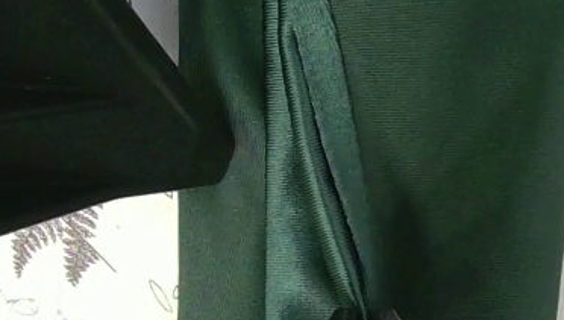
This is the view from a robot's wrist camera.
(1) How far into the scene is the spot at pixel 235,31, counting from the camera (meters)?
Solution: 0.162
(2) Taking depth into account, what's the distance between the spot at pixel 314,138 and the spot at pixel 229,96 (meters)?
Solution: 0.025
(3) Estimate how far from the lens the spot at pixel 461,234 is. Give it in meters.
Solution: 0.149
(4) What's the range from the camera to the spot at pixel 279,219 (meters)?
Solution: 0.157
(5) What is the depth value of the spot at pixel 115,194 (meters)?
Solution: 0.145
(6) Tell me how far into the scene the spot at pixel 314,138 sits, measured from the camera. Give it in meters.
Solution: 0.153
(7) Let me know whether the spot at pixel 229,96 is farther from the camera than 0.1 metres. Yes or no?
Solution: yes
